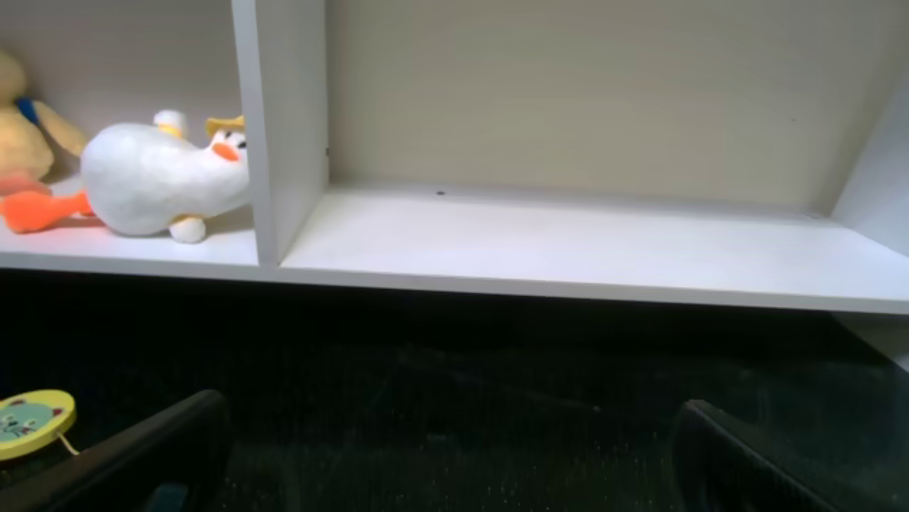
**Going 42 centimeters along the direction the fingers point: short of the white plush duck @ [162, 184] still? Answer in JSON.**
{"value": false}

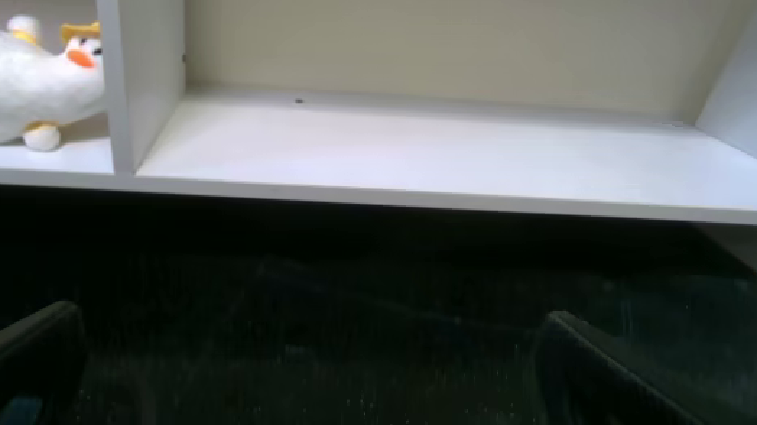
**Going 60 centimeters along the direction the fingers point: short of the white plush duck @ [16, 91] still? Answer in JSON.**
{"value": false}

